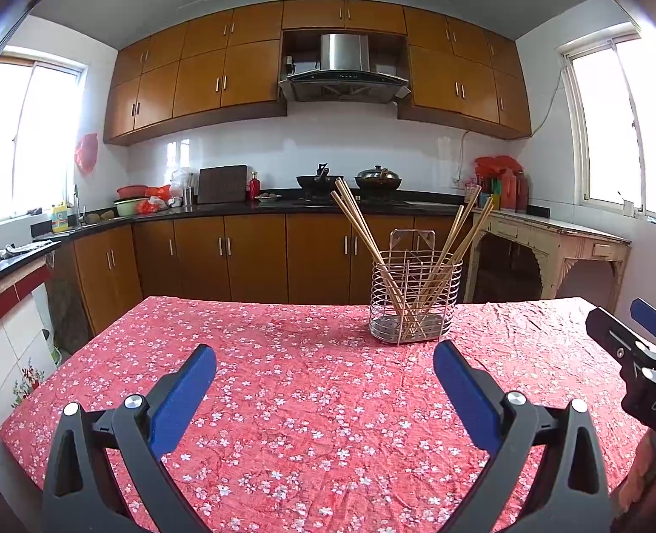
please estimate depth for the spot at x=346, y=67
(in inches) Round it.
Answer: 56 in.
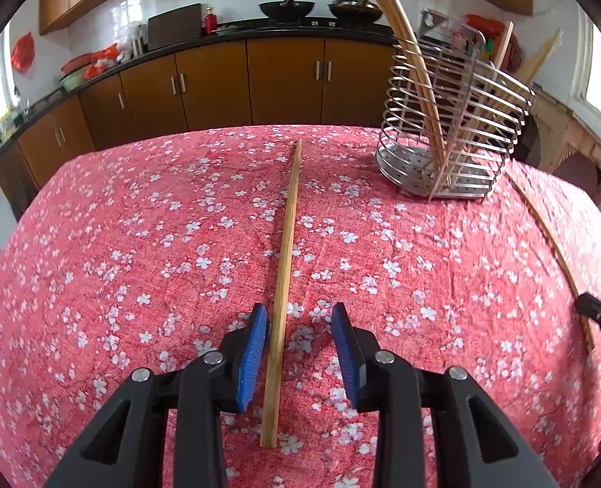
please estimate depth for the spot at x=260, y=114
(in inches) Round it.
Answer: 47 in.
